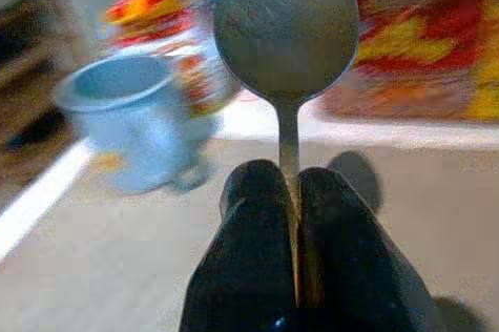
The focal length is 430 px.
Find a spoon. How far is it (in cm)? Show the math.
Position in the image: (286, 12)
Endpoints: (215, 37), (334, 80)
Span in pixels = sqrt((334 - 215)**2 + (80 - 37)**2) = 127 px
Actual span ~ 3.8 cm
Distance = focal length * actual span / span in pixels = 430 * 3.8 / 127 = 12.9 cm
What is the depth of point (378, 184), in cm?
28.4
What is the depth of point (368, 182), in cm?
28.8
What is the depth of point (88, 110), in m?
0.27
